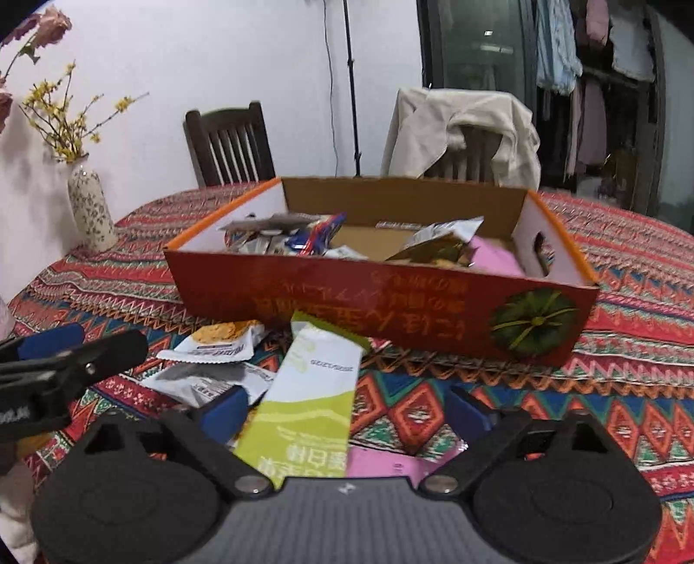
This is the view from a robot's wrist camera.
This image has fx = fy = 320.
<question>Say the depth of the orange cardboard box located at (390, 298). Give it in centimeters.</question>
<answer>The depth is 19.9cm.</answer>
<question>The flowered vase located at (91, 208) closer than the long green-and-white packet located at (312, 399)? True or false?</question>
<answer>false</answer>
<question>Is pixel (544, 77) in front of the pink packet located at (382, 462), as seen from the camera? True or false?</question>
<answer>false</answer>
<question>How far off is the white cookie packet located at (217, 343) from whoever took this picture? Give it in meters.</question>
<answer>Roughly 0.202m from the viewpoint.</answer>
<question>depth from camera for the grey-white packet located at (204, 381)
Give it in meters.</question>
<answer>That's 0.176m.</answer>
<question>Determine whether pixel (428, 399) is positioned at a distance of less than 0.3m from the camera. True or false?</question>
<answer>true</answer>
